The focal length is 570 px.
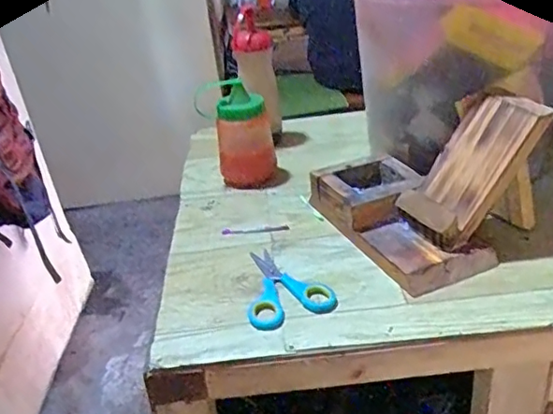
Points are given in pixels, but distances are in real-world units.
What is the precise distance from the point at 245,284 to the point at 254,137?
0.240 m

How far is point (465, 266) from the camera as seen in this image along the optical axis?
52.9 cm

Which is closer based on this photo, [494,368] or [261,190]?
[494,368]

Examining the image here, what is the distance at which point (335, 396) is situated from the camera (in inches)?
27.64

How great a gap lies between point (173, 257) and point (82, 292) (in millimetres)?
1740

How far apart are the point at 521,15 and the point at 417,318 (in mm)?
323

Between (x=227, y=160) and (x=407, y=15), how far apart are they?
275 millimetres

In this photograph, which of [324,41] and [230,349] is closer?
[230,349]

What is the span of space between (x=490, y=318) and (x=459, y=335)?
3.3 cm

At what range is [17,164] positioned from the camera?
1.718 m

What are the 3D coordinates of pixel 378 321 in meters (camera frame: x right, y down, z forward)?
(0.087, 0.098, 0.490)

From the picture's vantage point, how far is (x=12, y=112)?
162.4 centimetres

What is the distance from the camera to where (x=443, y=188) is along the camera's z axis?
57.4 centimetres

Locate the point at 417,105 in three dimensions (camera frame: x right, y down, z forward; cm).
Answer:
(15.8, -11.4, 64.1)

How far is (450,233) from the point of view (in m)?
0.533

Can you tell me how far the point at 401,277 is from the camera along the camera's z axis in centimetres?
52.3

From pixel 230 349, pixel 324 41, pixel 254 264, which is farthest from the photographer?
pixel 324 41

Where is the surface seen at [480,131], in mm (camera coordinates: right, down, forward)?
(199, -74, 558)

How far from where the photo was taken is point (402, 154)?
0.673m

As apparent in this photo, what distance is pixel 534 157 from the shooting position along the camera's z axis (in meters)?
0.695

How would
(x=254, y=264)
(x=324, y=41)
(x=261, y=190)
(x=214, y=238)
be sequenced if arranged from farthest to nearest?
(x=324, y=41), (x=261, y=190), (x=214, y=238), (x=254, y=264)

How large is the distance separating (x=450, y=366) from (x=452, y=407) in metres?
0.282
